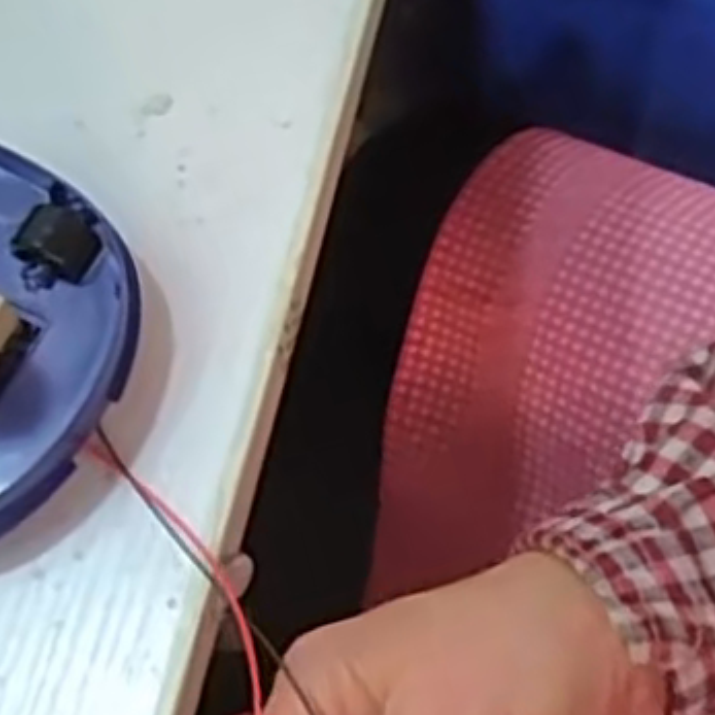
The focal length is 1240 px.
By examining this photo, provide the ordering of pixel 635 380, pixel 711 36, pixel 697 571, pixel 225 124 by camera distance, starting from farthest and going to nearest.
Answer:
pixel 711 36, pixel 635 380, pixel 225 124, pixel 697 571

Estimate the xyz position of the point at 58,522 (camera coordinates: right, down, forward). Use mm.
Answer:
(-72, 39, 308)

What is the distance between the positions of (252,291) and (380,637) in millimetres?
96

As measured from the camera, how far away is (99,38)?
14.45 inches

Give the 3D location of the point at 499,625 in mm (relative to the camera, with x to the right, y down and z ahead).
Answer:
(31, 58, 281)

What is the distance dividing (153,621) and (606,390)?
26.1 cm

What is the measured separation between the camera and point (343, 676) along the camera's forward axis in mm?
286

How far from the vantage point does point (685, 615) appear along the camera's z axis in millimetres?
283

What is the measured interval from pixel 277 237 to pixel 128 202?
0.04m

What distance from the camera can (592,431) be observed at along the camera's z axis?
516 millimetres

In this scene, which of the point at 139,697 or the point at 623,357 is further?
the point at 623,357

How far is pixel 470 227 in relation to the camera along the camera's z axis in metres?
0.55

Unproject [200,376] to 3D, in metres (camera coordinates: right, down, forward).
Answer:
(-0.040, 0.004, 0.322)

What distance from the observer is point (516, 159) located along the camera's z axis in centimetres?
55.4

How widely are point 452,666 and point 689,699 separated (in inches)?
2.21

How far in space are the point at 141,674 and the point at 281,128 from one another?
15.0 cm

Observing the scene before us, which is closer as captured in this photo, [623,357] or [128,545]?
[128,545]

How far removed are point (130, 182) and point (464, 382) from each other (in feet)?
0.79

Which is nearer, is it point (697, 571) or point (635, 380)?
point (697, 571)

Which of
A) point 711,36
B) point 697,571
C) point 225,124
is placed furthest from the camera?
point 711,36

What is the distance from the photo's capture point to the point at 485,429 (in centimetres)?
55.1

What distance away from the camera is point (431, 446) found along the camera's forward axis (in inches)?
22.22

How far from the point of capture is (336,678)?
28.7 centimetres
